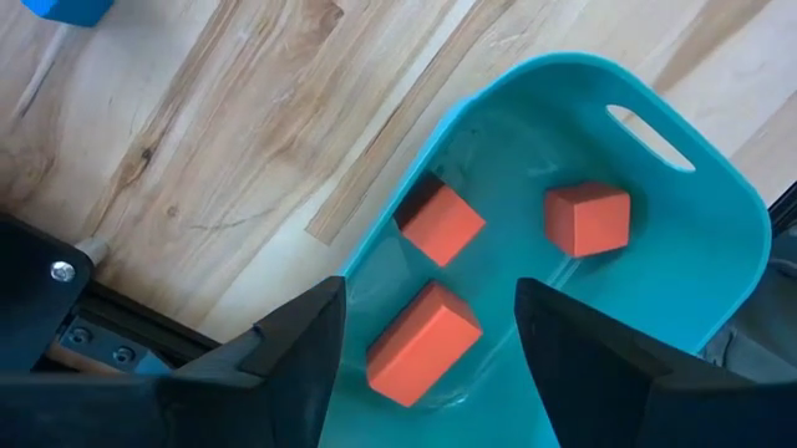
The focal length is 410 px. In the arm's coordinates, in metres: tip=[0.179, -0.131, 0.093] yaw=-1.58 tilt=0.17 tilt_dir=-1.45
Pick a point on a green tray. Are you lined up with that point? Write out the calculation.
Green tray: at (697, 237)
Going straight down, the gripper lands at: (385, 196)
Error right in the picture ≈ 0.138 m
Error up in the picture ≈ -0.011 m
Picture right, in the arm's axes = (cos(yaw), sin(yaw)) = (cos(-1.58), sin(-1.58)) = (-0.009, -1.000)
Picture up, in the arm's axes = (-sin(yaw), cos(yaw)) = (1.000, -0.009)
Move = error right × picture right + error up × picture up = 0.138 × (-0.009, -1.000) + (-0.011) × (1.000, -0.009) = (-0.012, -0.138) m
Goal = tip + move = (0.179, -0.131) + (-0.012, -0.138) = (0.167, -0.269) m
Length of the move = √((-0.012)² + (-0.138)²) = 0.139 m
Lined up (within 0.02 m)? 0.139 ≥ 0.02, so no
